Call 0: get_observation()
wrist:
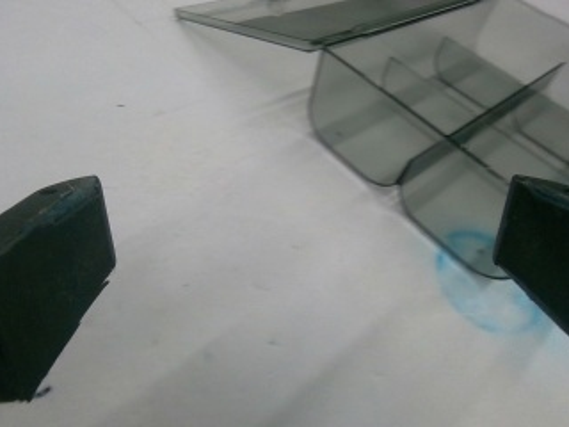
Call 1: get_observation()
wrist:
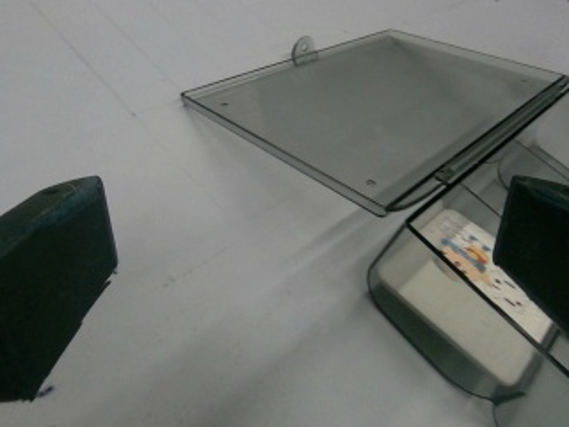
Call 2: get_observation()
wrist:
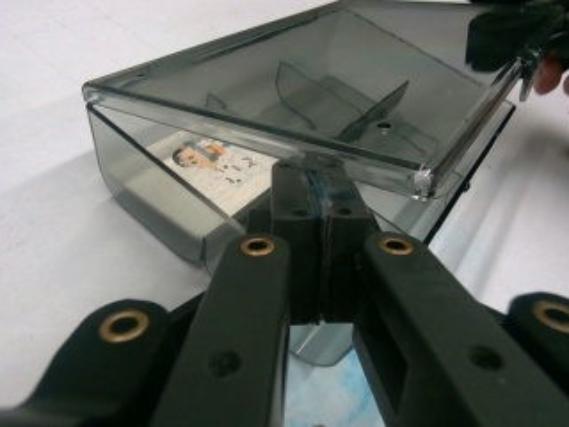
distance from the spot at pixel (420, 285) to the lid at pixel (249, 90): 171 millimetres
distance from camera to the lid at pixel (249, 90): 212 millimetres
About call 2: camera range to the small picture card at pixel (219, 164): 170 millimetres
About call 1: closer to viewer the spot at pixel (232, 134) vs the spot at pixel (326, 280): the spot at pixel (326, 280)
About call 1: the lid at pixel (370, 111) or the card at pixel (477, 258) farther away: the lid
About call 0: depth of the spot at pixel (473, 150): 219 millimetres
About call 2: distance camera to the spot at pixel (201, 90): 182 millimetres
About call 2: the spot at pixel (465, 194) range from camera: 228 millimetres
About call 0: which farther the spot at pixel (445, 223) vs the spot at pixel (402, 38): the spot at pixel (402, 38)
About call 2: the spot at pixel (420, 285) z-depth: 67 millimetres
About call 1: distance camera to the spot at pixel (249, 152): 187 millimetres
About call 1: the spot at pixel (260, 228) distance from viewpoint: 163 millimetres
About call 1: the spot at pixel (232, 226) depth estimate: 160 millimetres
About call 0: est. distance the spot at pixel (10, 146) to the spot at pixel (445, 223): 191 millimetres
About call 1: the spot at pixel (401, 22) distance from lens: 310 millimetres
